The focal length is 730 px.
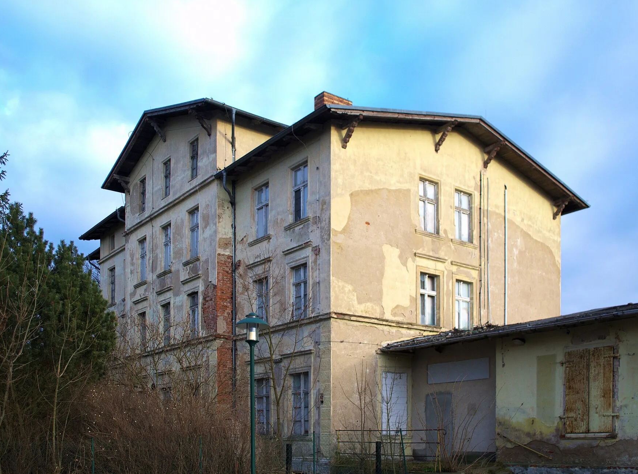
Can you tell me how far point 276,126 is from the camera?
25.6 m

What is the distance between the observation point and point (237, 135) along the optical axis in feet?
82.2

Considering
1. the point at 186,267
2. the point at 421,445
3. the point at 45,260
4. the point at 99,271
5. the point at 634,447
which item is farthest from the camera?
the point at 99,271

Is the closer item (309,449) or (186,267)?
(309,449)

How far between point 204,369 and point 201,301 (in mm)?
3574

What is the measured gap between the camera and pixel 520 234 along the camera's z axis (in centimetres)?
2453

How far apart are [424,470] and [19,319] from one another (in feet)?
30.4

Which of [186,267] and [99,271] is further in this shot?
[99,271]

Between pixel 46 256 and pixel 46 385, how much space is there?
3104mm

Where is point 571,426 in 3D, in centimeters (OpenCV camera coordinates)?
(531, 399, 1559)

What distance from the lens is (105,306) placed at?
18.5 meters

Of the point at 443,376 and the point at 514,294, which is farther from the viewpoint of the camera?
the point at 514,294

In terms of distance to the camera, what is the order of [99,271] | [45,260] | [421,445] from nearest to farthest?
1. [45,260]
2. [421,445]
3. [99,271]

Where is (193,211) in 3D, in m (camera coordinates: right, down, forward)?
(-4.53, -0.92, 26.18)

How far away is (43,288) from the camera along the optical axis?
16190 millimetres

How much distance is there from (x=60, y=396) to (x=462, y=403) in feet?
32.6

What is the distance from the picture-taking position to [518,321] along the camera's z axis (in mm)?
23825

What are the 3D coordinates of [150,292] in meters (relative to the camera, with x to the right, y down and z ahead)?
(-6.69, 2.19, 29.00)

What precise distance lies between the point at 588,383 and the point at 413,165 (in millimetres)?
8721

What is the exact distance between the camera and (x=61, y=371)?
16015 mm

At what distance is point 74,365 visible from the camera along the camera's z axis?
55.2ft

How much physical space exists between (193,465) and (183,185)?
43.6ft

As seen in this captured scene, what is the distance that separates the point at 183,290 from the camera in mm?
26037
